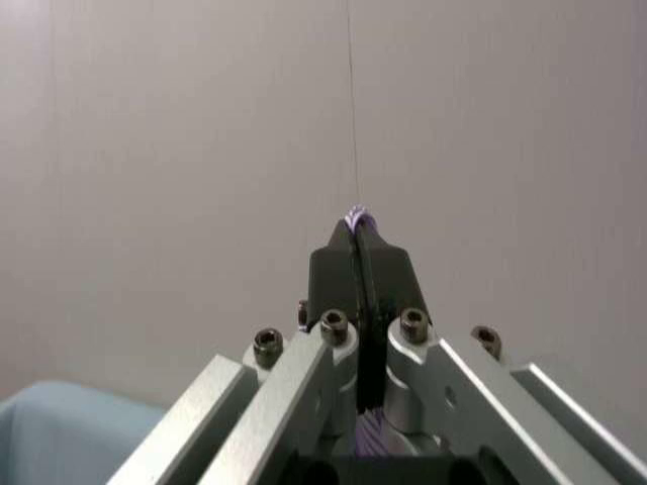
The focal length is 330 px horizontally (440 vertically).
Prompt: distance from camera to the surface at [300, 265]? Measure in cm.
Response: ~58 centimetres

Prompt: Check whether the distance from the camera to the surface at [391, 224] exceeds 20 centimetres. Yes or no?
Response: Yes

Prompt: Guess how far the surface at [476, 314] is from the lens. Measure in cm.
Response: ~44 centimetres

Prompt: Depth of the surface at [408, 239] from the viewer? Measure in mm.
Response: ~485 millimetres

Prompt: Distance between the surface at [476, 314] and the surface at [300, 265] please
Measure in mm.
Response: ~288 millimetres

